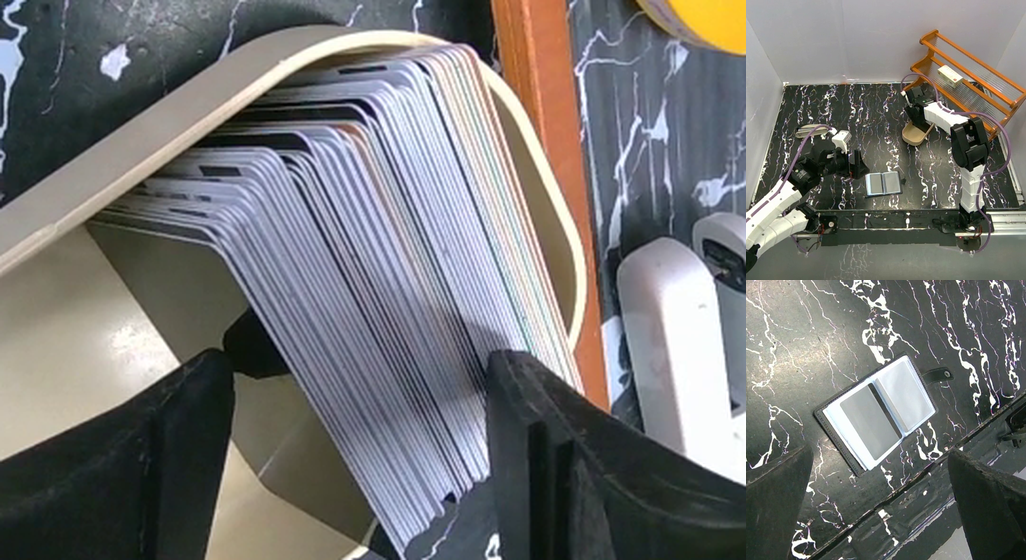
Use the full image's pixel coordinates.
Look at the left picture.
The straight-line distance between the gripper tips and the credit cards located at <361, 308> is 21 millimetres.
